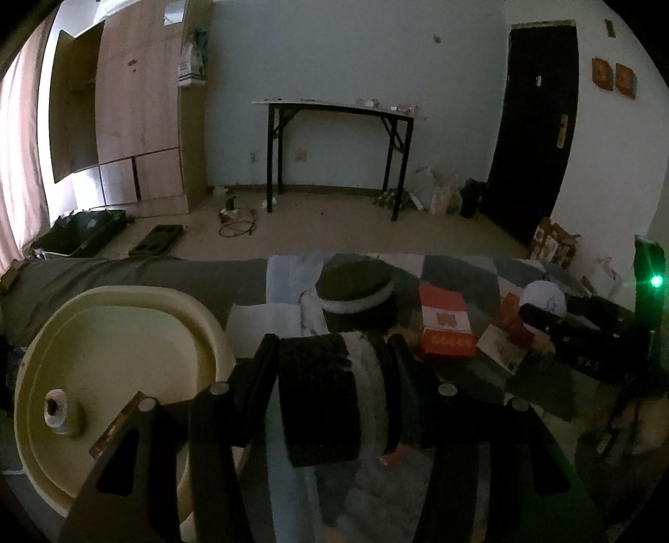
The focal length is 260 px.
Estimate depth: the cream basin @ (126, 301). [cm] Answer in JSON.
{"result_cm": 22.2}
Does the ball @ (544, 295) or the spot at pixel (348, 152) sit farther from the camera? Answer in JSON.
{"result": "spot at pixel (348, 152)"}
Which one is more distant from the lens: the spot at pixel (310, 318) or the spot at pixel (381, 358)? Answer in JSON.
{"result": "spot at pixel (310, 318)"}
